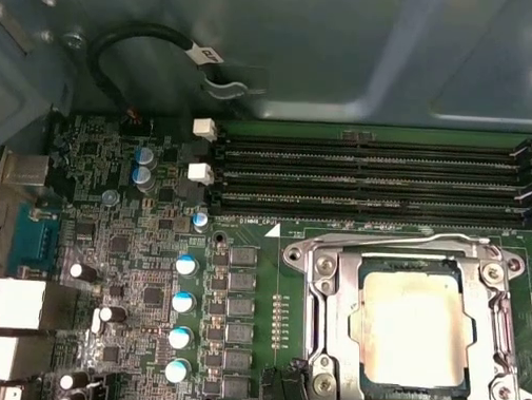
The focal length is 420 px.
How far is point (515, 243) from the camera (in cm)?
18.2
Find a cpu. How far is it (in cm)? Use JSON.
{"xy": [416, 326], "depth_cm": 16.5}
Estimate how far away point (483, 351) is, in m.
0.163
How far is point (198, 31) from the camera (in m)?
0.146
